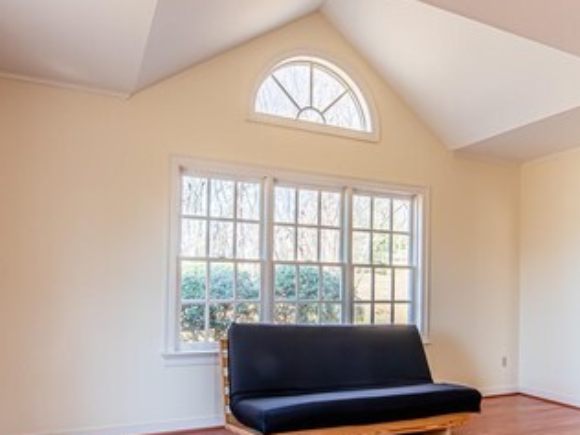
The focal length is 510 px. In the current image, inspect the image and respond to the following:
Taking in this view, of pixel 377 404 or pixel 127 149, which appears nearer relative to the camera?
pixel 377 404

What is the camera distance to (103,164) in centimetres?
393

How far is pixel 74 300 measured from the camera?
372cm

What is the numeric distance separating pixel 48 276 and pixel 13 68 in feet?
4.67

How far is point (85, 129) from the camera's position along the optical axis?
391 cm

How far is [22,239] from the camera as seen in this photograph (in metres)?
3.65

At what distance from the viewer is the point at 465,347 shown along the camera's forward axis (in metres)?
5.08

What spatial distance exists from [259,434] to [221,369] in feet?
2.89

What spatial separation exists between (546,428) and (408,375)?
48.3 inches

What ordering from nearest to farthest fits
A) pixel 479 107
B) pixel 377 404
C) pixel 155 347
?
pixel 377 404, pixel 155 347, pixel 479 107

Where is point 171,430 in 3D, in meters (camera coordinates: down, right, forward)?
(1.68, -0.93, 3.83)

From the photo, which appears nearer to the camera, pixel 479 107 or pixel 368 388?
pixel 368 388

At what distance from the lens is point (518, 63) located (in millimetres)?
4074

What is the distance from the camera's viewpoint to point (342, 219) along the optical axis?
475 centimetres

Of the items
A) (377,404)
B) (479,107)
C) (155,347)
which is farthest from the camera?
(479,107)

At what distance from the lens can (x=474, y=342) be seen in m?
5.15

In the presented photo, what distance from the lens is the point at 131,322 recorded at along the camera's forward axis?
3847 mm

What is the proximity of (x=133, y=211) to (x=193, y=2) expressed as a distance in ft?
5.12

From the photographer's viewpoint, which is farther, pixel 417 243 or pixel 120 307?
pixel 417 243

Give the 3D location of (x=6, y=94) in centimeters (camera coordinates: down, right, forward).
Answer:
(-82, -196, 375)

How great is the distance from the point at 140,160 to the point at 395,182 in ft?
7.76

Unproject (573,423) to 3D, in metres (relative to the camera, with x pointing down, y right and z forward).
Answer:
(1.81, 2.49, 4.15)

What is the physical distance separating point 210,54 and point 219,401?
109 inches
